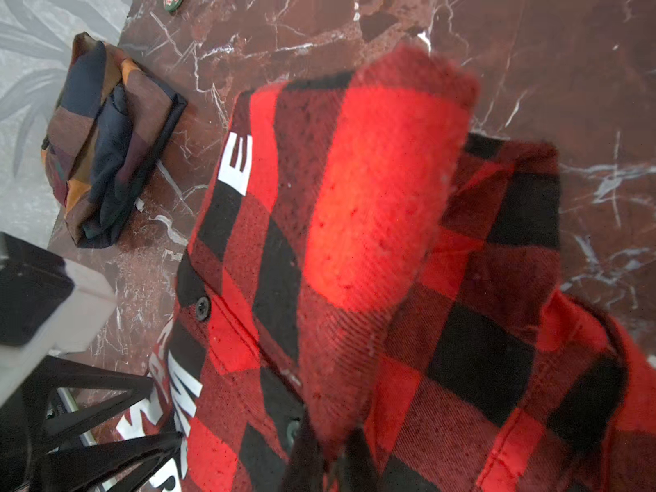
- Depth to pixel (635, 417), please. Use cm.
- Roughly 9.8 centimeters
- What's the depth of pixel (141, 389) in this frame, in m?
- Roughly 0.205 meters
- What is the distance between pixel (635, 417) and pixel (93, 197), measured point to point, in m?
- Roughly 0.434 meters
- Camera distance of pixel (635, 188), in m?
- Roughly 0.127 meters
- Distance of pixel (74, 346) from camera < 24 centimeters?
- Yes
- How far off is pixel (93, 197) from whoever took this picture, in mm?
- Roughly 304 millimeters
